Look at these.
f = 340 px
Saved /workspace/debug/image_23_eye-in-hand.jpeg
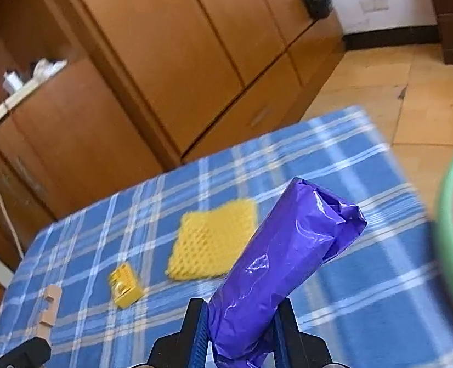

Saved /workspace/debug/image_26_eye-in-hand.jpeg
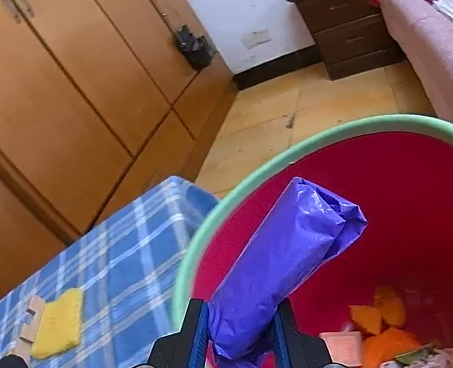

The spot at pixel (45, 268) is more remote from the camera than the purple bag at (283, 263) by 0.383 m.
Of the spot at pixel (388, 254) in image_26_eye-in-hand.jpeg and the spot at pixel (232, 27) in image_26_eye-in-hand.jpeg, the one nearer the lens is the spot at pixel (388, 254) in image_26_eye-in-hand.jpeg.
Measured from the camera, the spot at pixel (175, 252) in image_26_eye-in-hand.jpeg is 0.332 m away.
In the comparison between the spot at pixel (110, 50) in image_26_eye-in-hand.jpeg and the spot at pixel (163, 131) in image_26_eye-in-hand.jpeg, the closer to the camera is the spot at pixel (110, 50) in image_26_eye-in-hand.jpeg.
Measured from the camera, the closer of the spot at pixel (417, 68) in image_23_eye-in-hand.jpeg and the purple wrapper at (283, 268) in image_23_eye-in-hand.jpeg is the purple wrapper at (283, 268) in image_23_eye-in-hand.jpeg.
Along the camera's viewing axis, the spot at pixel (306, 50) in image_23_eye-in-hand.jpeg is 1.584 m out.
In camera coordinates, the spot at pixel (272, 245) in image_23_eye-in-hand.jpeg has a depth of 0.110 m.
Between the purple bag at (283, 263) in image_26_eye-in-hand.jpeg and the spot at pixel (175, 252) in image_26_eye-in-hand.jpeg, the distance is 0.241 m.
